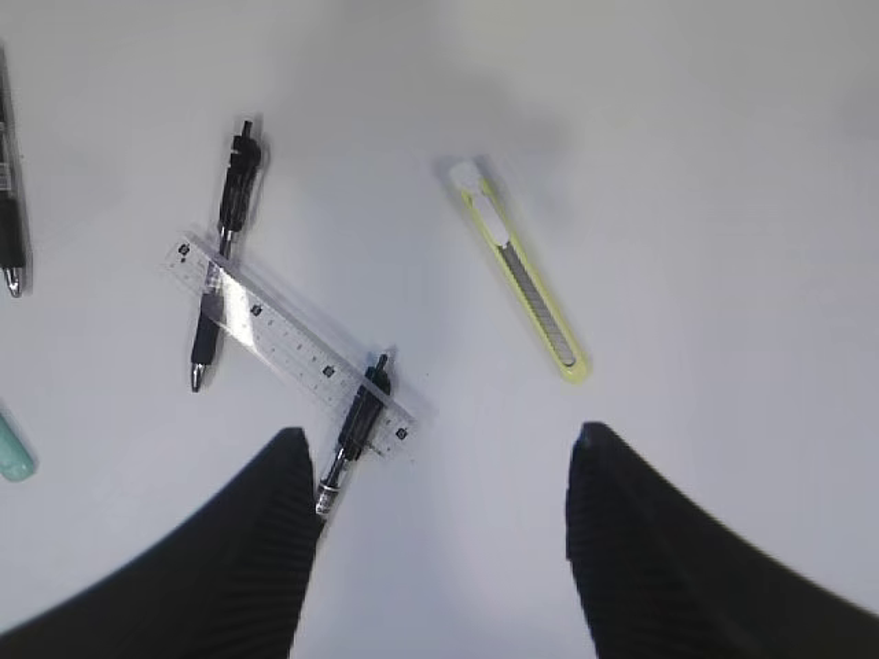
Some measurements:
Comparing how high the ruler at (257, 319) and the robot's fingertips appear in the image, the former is higher.
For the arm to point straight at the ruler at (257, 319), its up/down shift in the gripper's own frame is 3 in down.
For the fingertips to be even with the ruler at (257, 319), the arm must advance 9 in.
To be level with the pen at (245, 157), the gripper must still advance 10 in.
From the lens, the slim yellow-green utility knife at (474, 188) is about 13 in away.
